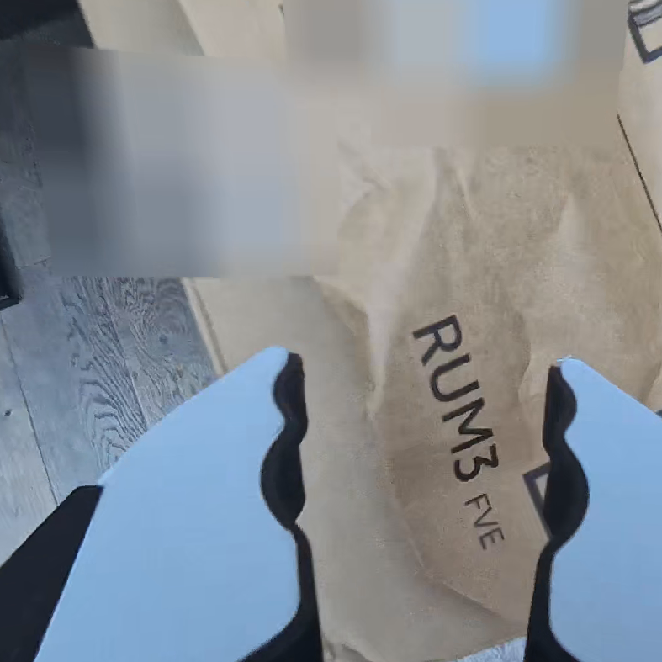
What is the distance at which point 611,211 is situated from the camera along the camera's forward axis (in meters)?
0.212

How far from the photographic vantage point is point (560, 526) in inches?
3.79

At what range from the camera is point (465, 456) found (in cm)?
19.9

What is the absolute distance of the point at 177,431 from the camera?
105 mm

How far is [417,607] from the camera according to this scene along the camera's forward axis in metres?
0.226
